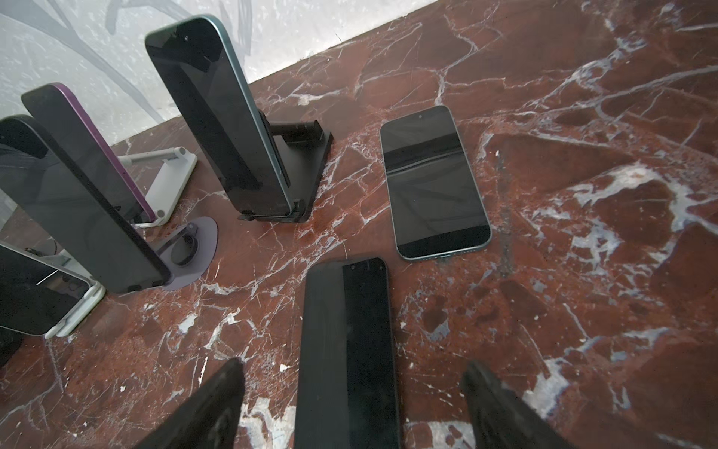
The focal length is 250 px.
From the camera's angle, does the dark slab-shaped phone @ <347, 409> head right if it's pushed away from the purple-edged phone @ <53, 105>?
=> Yes.
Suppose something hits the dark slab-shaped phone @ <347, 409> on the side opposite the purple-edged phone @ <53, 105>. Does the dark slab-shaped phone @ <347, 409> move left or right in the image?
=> Left.
